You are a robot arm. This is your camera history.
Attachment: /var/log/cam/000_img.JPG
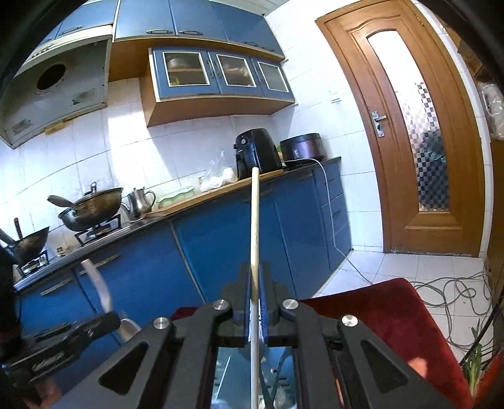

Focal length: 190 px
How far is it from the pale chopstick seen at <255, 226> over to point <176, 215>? Estimated: 535 millimetres.
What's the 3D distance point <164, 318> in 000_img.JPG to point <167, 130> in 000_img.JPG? Close to 1245 millimetres.
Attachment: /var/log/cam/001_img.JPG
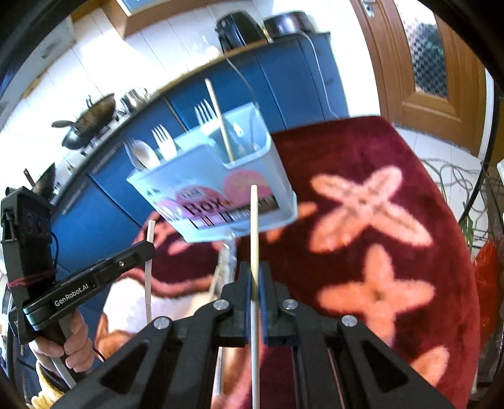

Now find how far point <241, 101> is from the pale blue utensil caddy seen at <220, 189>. About 709 millimetres, straight-line.
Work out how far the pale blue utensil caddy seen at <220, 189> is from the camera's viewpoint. About 208 millimetres from the camera.
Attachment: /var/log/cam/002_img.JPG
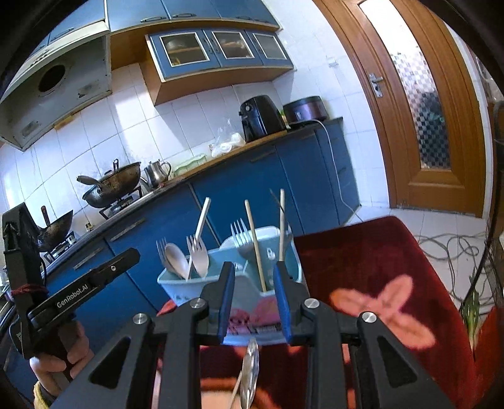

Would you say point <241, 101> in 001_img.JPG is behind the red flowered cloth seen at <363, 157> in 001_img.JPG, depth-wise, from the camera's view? yes
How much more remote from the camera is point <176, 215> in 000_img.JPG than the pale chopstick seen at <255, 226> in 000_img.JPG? Roughly 470 millimetres.
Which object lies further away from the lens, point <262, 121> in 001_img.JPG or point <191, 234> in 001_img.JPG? I think point <191, 234> in 001_img.JPG.
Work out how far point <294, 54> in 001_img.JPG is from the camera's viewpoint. I'd estimate 769 millimetres.
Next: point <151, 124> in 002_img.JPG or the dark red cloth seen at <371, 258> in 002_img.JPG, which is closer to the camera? The dark red cloth seen at <371, 258> in 002_img.JPG is nearer.
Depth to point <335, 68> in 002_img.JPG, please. 1007 millimetres, roughly.
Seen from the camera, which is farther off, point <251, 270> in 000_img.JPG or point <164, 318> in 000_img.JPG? I'd go with point <251, 270> in 000_img.JPG.
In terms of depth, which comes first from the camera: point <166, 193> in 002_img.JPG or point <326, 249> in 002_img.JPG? Point <326, 249> in 002_img.JPG sits closer.
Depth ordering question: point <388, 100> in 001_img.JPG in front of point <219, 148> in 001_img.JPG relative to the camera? no
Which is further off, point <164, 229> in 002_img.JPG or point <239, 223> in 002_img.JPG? It would be point <239, 223> in 002_img.JPG.
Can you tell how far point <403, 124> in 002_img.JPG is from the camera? 885 millimetres.
